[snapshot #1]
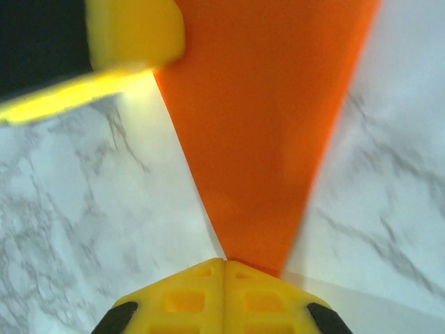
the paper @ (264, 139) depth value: 81 millimetres
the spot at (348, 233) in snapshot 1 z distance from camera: 73 millimetres
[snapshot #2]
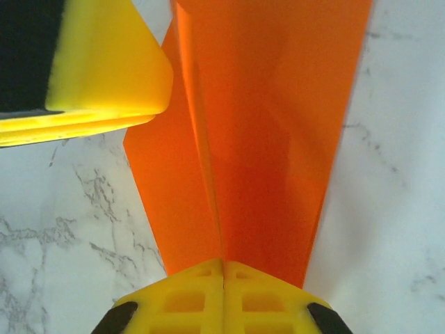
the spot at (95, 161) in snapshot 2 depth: 140 millimetres
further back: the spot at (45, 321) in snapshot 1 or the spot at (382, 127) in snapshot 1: The spot at (45, 321) in snapshot 1
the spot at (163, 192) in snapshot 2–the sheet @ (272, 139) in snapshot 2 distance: 52 millimetres
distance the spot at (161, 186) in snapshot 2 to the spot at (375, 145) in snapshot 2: 86 millimetres
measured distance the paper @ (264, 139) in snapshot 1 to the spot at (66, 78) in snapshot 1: 53 millimetres
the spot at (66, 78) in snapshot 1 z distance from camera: 63 millimetres
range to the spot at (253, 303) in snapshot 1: 72 millimetres
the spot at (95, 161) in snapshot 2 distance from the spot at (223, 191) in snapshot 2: 74 millimetres
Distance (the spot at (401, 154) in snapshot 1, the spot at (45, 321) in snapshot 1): 217 millimetres
